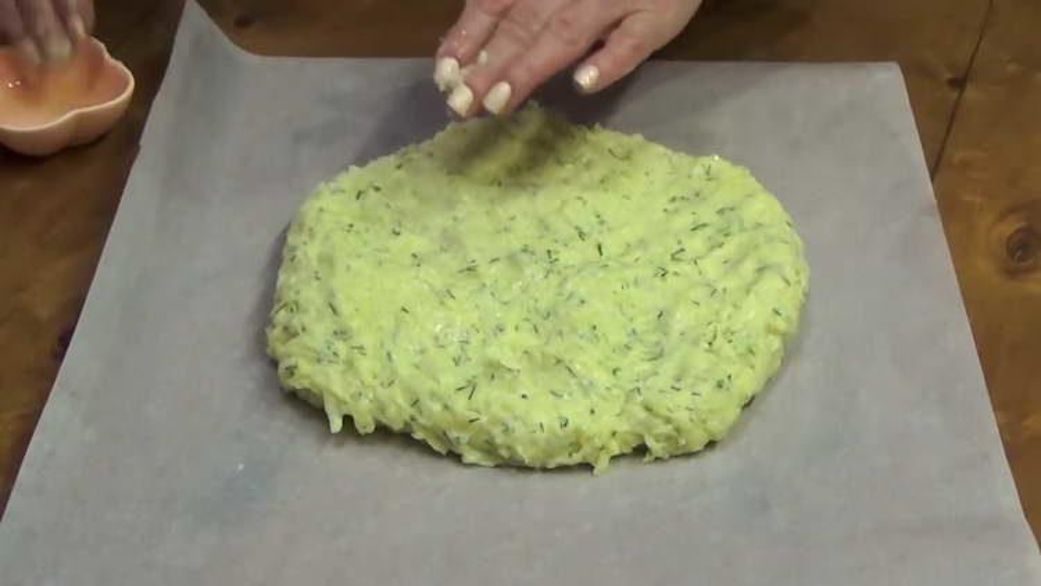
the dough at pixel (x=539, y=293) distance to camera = 863 mm.
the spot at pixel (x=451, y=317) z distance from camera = 850 mm.
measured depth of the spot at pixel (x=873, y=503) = 815 mm.
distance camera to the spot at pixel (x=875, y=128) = 982 mm.
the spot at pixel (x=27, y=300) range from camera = 893 mm.
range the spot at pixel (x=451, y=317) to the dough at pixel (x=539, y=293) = 42 mm.
